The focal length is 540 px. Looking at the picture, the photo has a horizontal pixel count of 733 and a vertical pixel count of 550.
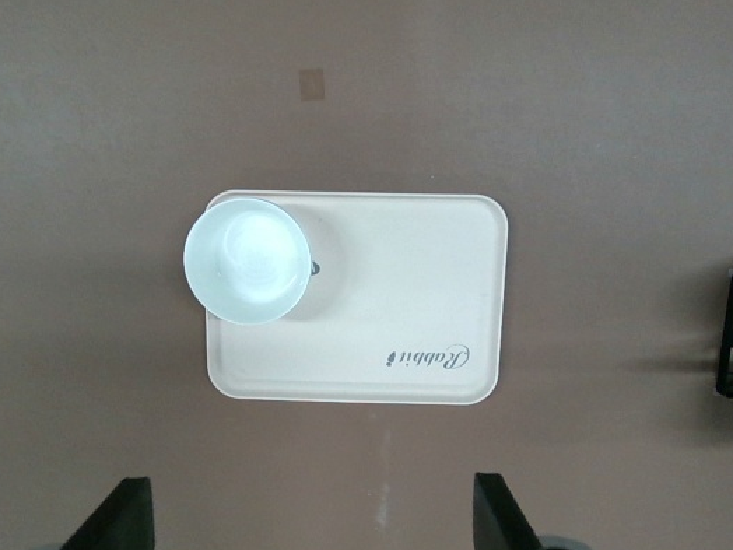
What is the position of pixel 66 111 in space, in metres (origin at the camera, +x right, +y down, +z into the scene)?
(-0.302, -0.165, 0.535)

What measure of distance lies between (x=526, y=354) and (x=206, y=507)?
0.40 m

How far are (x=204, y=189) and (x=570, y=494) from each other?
0.52 meters

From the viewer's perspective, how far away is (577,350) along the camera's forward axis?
0.58 meters

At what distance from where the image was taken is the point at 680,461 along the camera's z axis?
597 millimetres

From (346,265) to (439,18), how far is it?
255mm

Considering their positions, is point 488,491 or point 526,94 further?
point 526,94

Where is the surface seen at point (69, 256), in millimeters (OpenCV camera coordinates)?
(-314, -19, 559)

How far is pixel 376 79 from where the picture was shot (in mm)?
530

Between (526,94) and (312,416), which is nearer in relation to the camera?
(526,94)

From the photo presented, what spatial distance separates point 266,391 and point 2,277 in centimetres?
30.7

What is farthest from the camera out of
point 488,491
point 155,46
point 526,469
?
point 526,469

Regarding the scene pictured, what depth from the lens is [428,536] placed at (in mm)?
612

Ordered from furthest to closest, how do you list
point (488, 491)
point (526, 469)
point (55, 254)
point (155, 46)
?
point (526, 469) → point (55, 254) → point (155, 46) → point (488, 491)

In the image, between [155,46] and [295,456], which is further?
[295,456]

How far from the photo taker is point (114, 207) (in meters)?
0.55

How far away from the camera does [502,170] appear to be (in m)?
0.55

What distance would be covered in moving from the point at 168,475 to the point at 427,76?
0.51 m

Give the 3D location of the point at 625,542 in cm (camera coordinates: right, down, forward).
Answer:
(29.3, 30.2, 61.3)

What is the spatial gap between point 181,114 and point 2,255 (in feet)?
0.81

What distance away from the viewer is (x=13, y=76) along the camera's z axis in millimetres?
529

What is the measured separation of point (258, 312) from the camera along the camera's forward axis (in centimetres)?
52.6

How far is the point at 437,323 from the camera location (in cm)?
57.0
